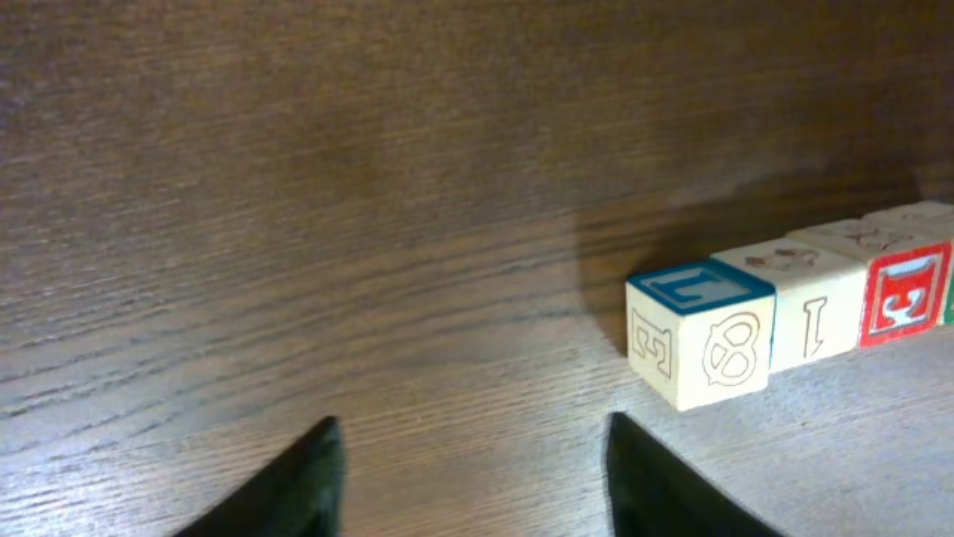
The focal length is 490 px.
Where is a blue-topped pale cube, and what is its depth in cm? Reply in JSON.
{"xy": [701, 308], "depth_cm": 13.1}
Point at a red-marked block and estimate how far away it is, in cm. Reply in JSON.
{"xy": [905, 258], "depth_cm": 14.0}
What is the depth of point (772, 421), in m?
0.192
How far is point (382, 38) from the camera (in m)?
0.119
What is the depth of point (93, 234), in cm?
11.7
